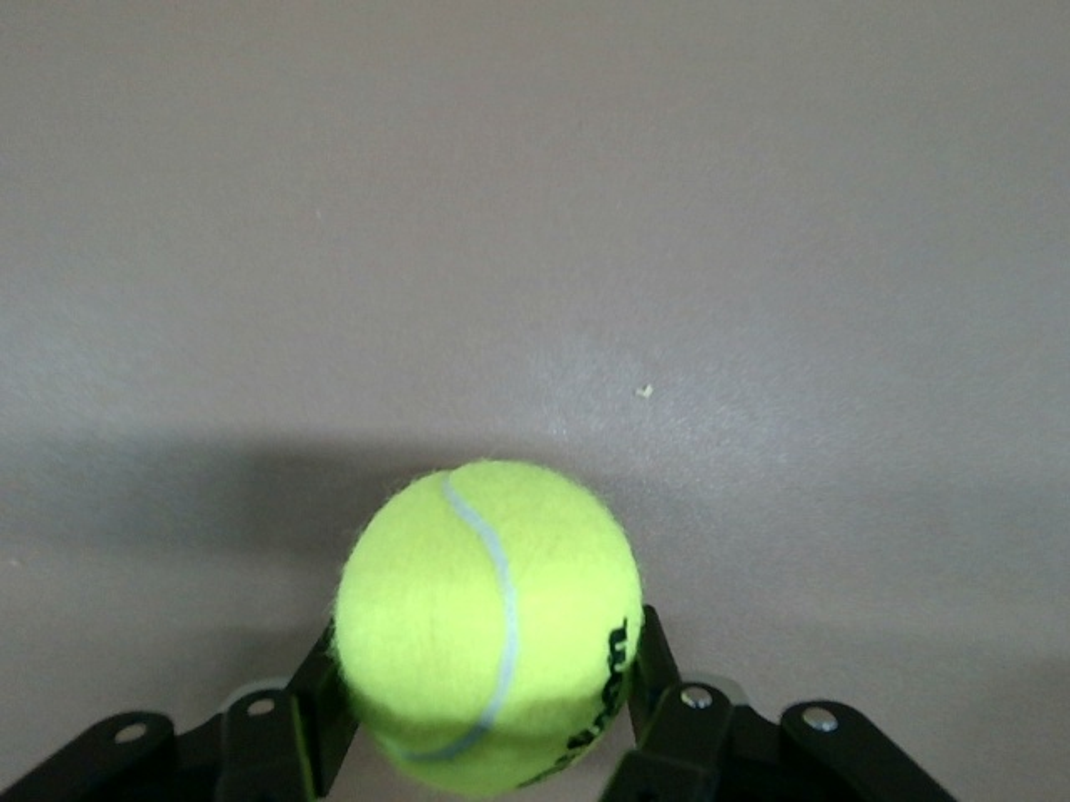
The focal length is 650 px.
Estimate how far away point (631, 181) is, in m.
0.20
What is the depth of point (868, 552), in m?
0.19
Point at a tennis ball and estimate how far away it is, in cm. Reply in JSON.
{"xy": [489, 609], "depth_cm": 12.0}
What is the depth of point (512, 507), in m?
0.13
